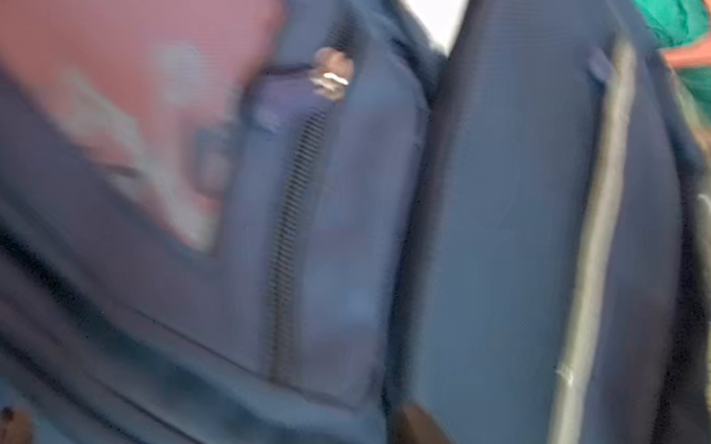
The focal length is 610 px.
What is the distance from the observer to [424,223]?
0.205 m

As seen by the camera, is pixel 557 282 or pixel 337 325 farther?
pixel 557 282

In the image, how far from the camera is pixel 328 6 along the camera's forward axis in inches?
7.19

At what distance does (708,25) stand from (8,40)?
0.673 meters

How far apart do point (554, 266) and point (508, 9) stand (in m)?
0.097

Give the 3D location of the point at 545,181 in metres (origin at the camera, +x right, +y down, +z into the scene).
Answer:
(0.072, -0.018, 0.273)

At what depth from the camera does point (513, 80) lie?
26.0 centimetres

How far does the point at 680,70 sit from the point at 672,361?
0.456m

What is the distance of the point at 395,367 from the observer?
194 mm

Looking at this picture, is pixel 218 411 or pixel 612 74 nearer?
pixel 218 411

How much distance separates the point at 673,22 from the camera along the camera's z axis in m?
0.640

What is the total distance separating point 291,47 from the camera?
0.555ft

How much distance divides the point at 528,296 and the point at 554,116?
76 mm

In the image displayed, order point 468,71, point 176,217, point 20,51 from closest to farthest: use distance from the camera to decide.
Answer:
point 20,51, point 176,217, point 468,71

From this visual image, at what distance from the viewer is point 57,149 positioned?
0.389 ft

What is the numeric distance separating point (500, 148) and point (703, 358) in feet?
0.553

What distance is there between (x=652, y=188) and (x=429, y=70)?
0.578 feet

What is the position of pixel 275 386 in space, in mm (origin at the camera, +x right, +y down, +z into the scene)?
(-21, 37, 163)

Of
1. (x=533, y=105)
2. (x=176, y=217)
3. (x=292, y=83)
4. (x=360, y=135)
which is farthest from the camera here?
(x=533, y=105)

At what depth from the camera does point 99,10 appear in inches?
4.85

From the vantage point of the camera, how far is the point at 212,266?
0.496ft

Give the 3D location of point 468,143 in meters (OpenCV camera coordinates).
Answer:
(0.037, -0.027, 0.227)

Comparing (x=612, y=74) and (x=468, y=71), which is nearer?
(x=468, y=71)
